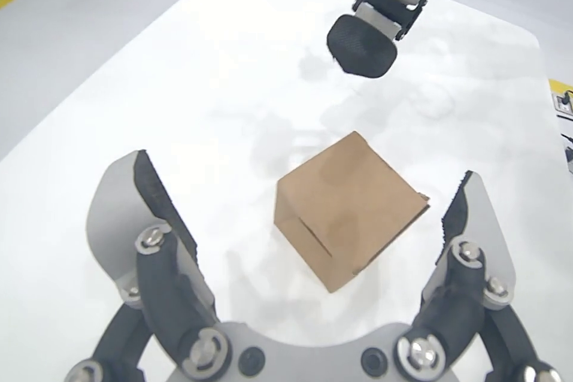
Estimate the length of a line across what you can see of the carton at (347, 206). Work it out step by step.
Real size ≈ 7.8 cm
Opposite edges: (309, 159), (382, 250)
Apparent size = √((382 − 309)² + (250 − 159)²) = 117 px
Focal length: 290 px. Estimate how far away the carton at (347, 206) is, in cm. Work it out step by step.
Depth = focal length × real size / apparent size = 290 × 7.8 / 117 = 19.3 cm
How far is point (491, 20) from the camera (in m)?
0.544
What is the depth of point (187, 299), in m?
0.071
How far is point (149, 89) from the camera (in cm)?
32.2
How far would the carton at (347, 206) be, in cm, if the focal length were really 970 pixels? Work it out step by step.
Depth = focal length × real size / apparent size = 970 × 7.8 / 117 = 64.7 cm
